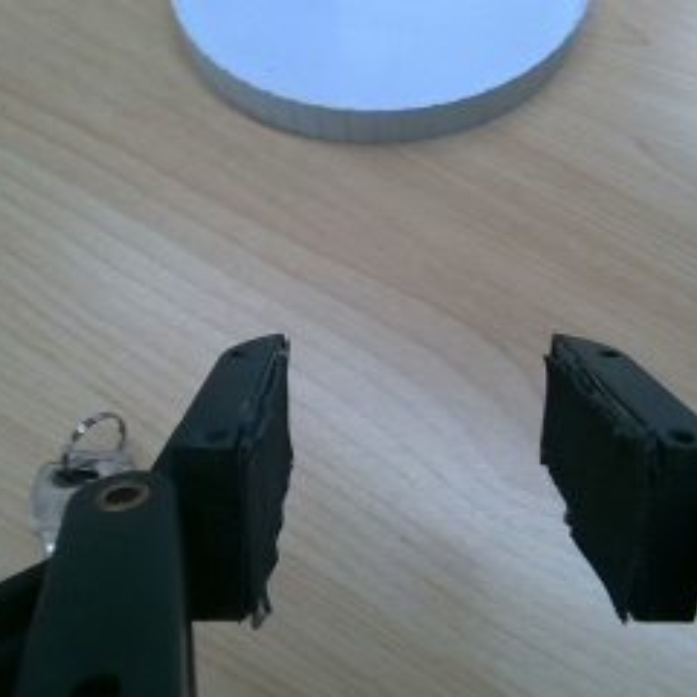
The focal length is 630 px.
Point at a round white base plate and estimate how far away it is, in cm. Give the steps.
Pixel: (367, 71)
Edge pixels: (201, 71), (553, 71)
Apparent size = 553 - 201 = 352 px
Physical size: about 13.1 cm
Depth = focal length * physical size / apparent size = 630 * 13.1 / 352 = 23.4 cm
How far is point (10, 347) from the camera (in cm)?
20.0
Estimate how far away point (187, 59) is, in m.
0.250
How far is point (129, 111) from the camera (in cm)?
24.0
